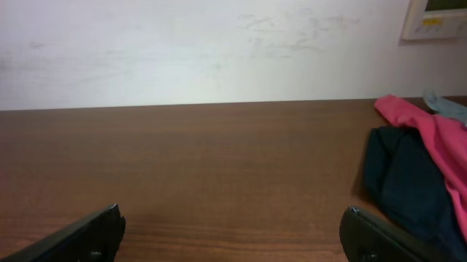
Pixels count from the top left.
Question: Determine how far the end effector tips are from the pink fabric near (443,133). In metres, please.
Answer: 0.408 m

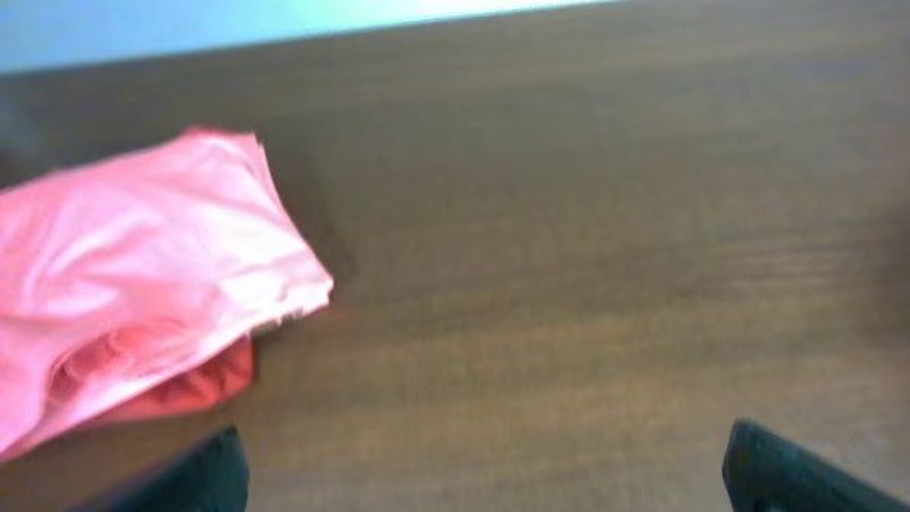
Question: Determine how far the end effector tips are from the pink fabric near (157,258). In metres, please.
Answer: 0.297 m

